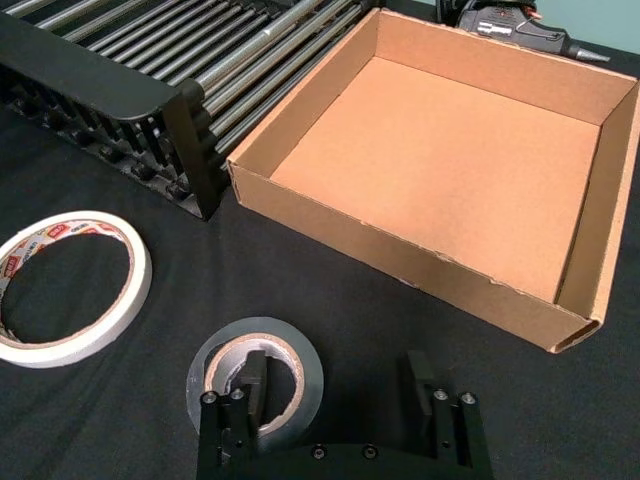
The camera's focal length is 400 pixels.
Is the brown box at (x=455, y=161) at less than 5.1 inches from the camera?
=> no
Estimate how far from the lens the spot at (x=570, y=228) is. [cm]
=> About 24.2 centimeters from the camera.
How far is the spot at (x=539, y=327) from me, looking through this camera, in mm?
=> It's about 188 millimeters away.
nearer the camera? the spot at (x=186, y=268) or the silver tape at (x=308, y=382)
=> The silver tape at (x=308, y=382) sits closer.
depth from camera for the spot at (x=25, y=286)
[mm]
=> I'd estimate 225 millimeters.
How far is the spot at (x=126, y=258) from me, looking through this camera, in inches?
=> Looks like 9.2 inches.
